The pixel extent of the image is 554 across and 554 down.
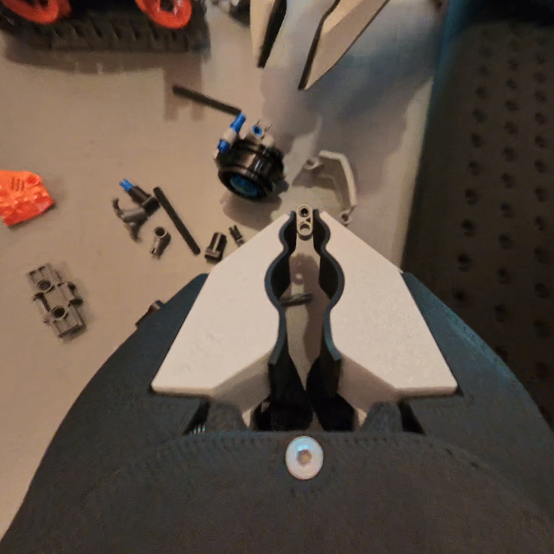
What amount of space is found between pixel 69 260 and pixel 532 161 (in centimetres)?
28.4

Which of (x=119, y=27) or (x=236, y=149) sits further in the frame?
(x=119, y=27)

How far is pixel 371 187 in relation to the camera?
7.52 inches

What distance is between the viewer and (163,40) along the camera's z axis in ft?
0.677

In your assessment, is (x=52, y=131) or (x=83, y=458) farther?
(x=52, y=131)

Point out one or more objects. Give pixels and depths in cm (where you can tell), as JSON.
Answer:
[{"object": "small light-grey two-hole connector", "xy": [304, 222], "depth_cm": 13.9}, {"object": "curved grey panel", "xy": [352, 183]}]

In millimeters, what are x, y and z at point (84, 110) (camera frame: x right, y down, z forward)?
(-119, -106, 195)

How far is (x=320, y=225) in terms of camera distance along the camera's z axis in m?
0.118

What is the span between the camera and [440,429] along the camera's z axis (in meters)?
0.057

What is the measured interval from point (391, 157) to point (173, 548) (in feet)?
0.701

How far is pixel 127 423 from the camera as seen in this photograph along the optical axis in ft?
0.210

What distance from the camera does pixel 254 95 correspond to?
0.204 meters

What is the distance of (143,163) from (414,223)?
0.555ft

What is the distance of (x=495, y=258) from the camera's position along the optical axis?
0.160 meters

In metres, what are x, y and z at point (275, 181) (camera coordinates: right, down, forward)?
(0.000, -0.060, 0.184)

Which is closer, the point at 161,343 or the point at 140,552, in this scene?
the point at 140,552

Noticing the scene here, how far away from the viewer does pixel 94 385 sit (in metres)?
0.071

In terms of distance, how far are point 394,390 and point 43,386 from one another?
0.165 m
